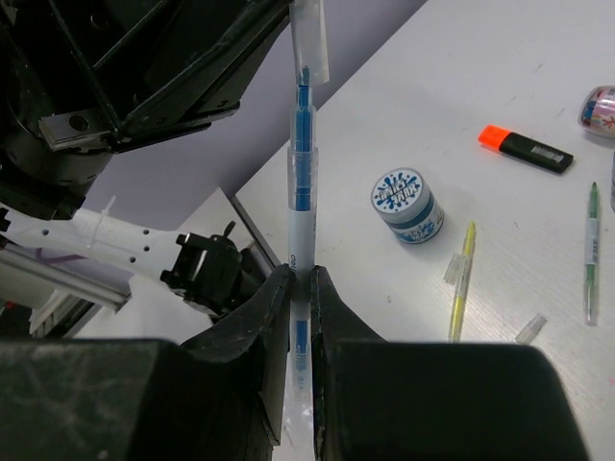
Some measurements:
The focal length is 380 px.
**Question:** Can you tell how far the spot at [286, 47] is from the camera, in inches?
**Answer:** 26.3 in.

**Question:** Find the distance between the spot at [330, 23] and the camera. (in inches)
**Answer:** The depth is 26.8 in.

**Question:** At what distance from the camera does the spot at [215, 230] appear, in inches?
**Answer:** It's roughly 26.7 in from the lens.

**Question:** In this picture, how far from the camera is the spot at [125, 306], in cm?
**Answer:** Maybe 72.8 cm.

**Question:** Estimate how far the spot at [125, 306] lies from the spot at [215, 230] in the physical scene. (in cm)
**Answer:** Approximately 24.8 cm.

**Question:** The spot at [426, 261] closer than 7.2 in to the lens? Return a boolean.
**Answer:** False

